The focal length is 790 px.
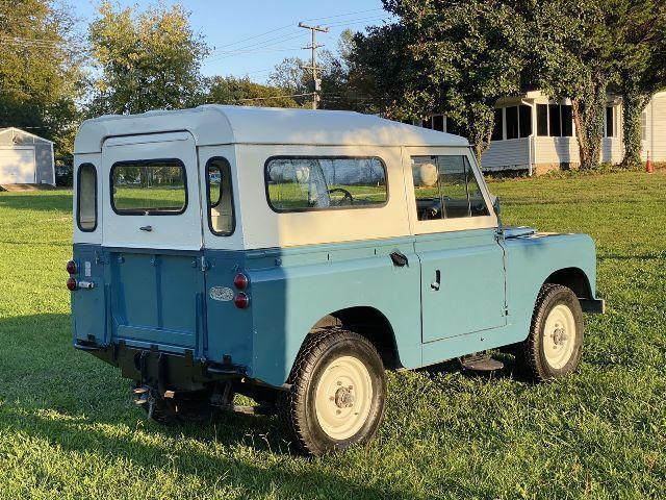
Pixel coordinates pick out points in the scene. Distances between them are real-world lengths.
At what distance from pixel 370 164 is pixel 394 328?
3.73ft

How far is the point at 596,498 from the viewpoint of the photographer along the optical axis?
161 inches

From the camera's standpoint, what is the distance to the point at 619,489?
166 inches

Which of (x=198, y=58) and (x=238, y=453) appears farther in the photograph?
(x=198, y=58)

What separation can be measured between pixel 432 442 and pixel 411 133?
2.16 metres

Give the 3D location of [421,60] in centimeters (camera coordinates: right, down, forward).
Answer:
(282, -598, 2491)

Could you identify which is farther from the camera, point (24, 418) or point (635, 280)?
point (635, 280)

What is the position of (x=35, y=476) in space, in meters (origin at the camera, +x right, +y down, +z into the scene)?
(-1.77, 1.35, 4.68)

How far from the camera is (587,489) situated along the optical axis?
4.21 m

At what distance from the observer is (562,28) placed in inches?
979

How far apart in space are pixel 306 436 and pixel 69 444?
66.2 inches

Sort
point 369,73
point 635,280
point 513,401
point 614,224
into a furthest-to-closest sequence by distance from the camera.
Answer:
point 369,73
point 614,224
point 635,280
point 513,401

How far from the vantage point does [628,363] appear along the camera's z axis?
21.9 ft

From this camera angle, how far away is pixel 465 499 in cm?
415

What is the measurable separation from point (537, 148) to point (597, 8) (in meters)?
7.29

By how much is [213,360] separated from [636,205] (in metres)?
16.4

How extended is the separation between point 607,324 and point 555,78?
18.4 meters

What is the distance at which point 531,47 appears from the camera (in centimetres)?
2423

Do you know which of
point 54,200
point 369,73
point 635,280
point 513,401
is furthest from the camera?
point 54,200

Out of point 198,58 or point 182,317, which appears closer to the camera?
point 182,317

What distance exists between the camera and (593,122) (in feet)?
98.9

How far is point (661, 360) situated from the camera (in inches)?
263

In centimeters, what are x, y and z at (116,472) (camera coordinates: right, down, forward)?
(-129, 132, 469)
